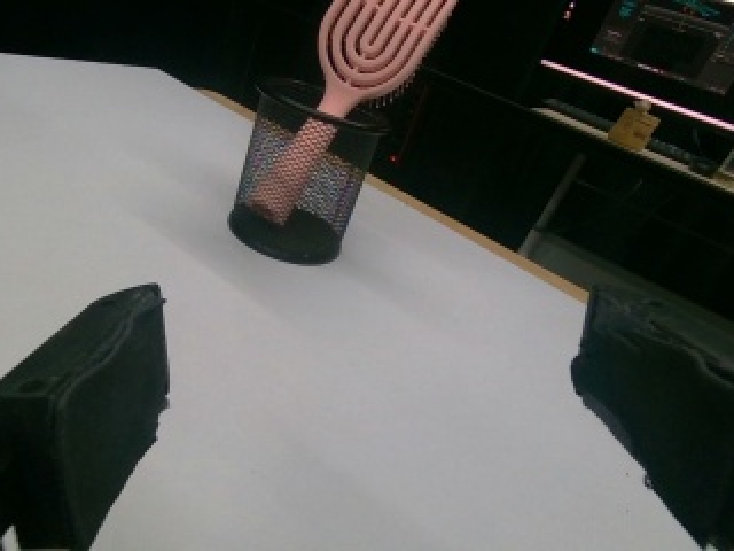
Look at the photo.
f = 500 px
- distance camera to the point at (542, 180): 1.70 m
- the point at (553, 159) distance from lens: 1.66 m
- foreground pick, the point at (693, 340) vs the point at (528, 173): the point at (693, 340)
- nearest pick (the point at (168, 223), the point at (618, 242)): the point at (168, 223)
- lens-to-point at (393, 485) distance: 0.20 m
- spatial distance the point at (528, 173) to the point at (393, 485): 1.66 m
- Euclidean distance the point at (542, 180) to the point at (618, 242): 0.32 m
